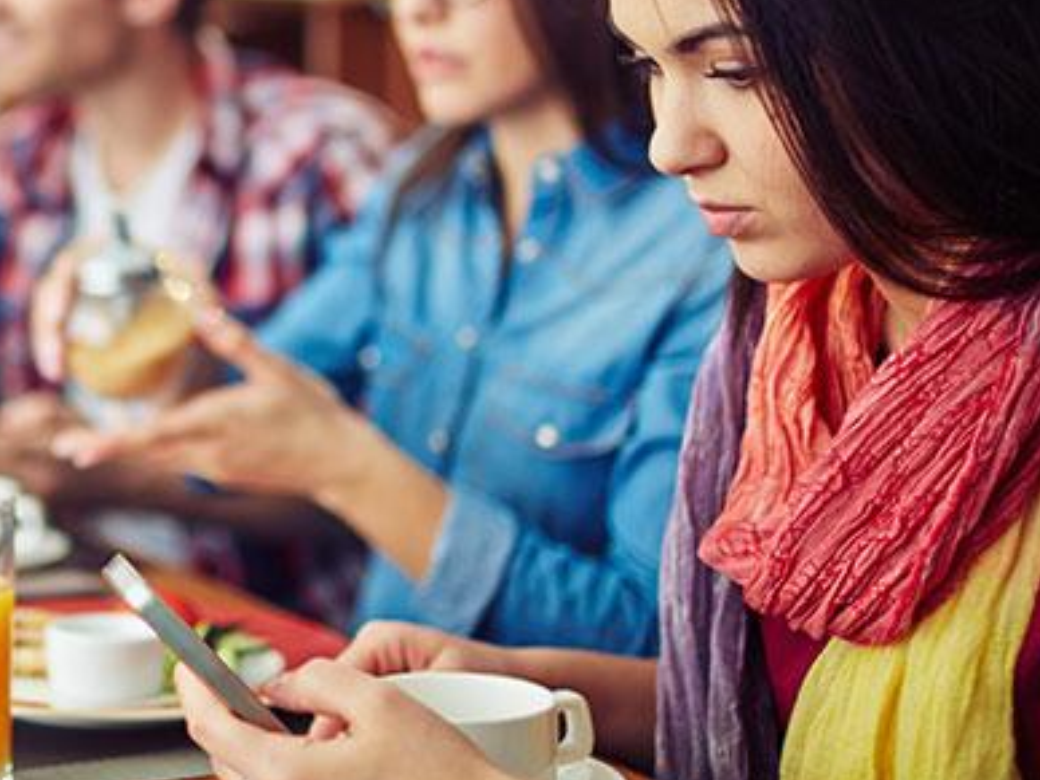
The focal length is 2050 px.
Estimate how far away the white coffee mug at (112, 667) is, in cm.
123.9
